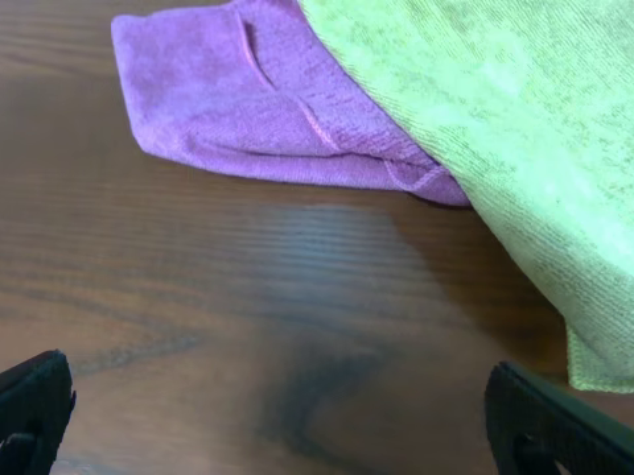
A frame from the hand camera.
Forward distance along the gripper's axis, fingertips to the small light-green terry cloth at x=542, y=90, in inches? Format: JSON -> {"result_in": 8}
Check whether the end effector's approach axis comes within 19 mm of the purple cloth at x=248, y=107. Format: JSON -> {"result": false}
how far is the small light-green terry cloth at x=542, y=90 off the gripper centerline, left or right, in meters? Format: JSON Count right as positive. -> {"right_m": 0.16}
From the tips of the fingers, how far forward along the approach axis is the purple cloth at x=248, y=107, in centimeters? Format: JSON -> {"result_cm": 16}
